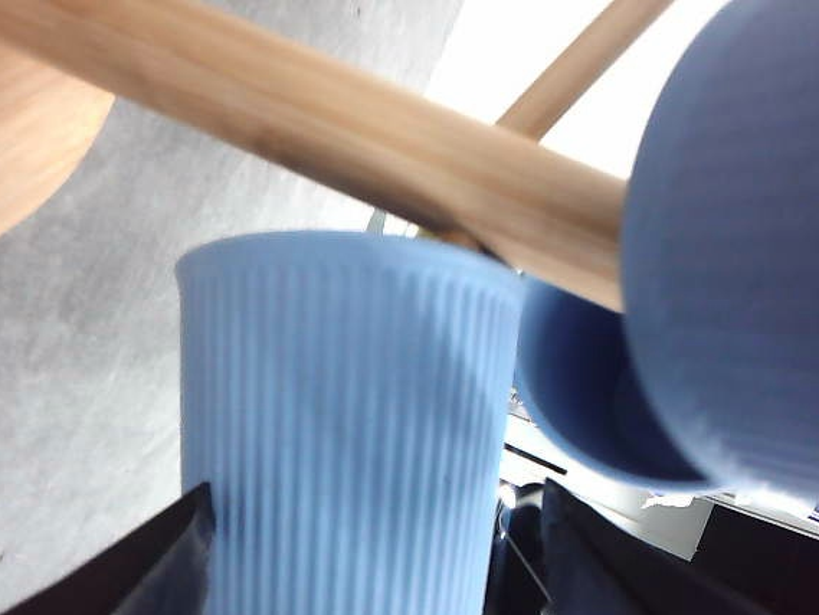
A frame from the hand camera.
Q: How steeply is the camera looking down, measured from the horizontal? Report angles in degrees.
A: 4
